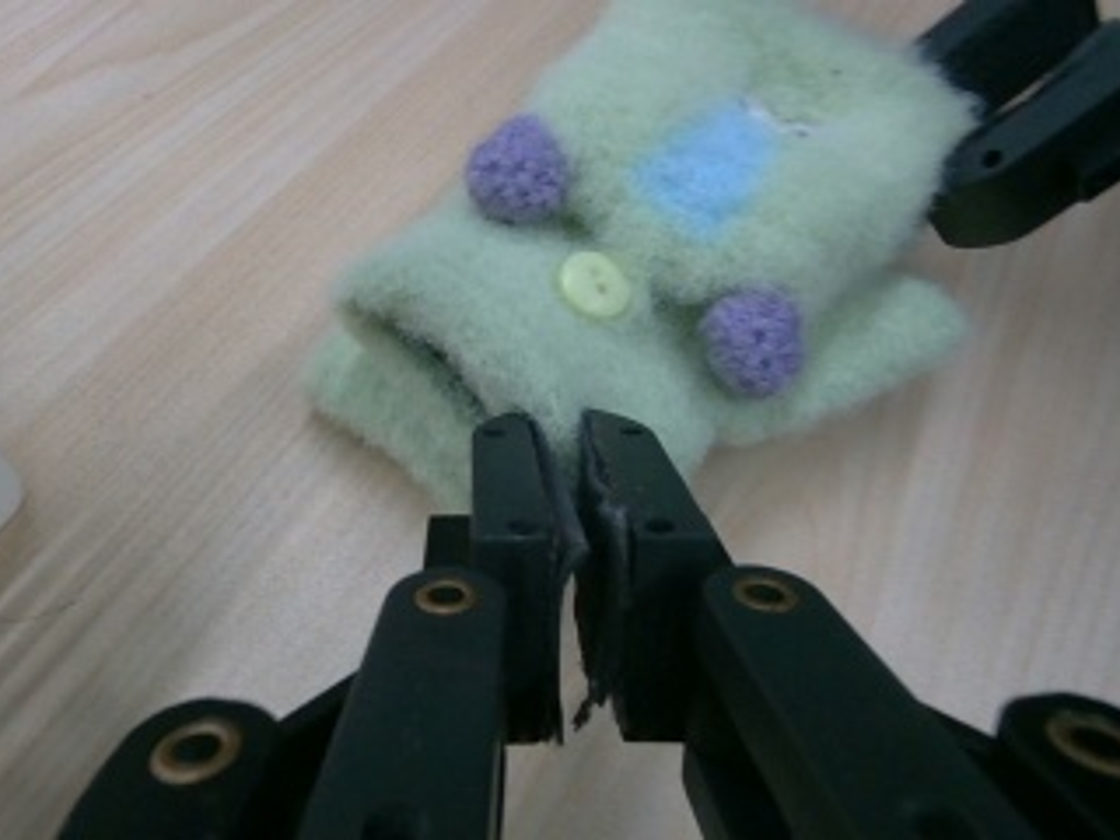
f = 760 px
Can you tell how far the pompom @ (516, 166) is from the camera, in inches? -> About 3.8 in from the camera.
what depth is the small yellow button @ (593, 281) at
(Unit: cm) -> 9.8 cm from the camera.
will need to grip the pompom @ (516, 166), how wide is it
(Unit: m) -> Somewhere near 0.013 m.
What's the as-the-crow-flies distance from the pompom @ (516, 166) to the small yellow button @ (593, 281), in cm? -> roughly 1.8 cm
